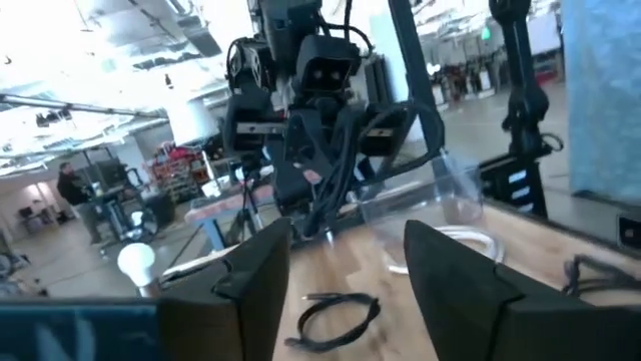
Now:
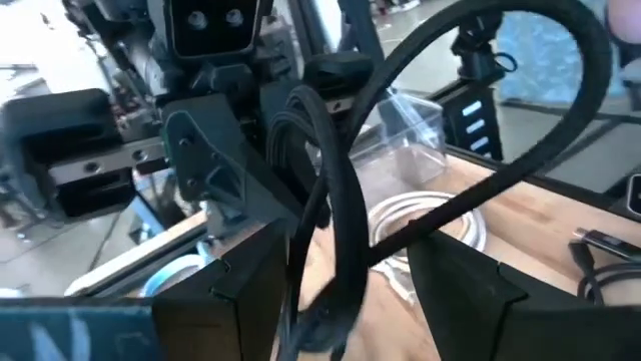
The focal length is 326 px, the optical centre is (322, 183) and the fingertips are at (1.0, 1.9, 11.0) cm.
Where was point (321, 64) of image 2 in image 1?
[376, 106]
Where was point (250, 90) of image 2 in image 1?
[333, 112]
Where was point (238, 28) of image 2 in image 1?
[336, 81]
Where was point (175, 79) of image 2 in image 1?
[299, 99]
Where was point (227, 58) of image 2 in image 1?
[326, 93]
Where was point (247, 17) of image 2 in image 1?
[341, 76]
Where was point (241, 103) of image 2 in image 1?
[327, 118]
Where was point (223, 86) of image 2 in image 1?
[321, 107]
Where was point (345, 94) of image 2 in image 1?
[387, 127]
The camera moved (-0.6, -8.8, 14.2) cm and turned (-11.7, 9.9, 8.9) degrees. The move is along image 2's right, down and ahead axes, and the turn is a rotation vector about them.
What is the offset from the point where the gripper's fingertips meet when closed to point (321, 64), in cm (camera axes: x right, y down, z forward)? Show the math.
Same point in image 1: (376, 106)
Lens distortion: small
Without the rotation = (376, 106) rotated by (11.7, -9.9, -8.9) degrees = (302, 29)
Shift in y = 29 − 64 = -35 px
Pixels from centre = 29 − 183 = -154 px
Depth = (focal length × move down − pixels from centre × move ahead) / shift = (326 × (-8.8) − (-154) × 14.2) / (-35) = (-2868.8 − (-2186.8)) / (-35) = -682 / (-35) = 19.5 cm
Right of the camera = (x − centre x) × depth / focal length = (321 − 322) × 19.5 / 326 = -0.1 cm
Down from the camera = (y − centre y) × depth / focal length = (64 − 183) × 19.5 / 326 = -7.1 cm
From the fingertips = (right, down, depth) − fingertips = (-0.1, -7.1, 19.5) − (1.0, 1.9, 11.0) = (-1.1, -9.0, 8.5) cm
Would the fingertips close on that exact spot? no
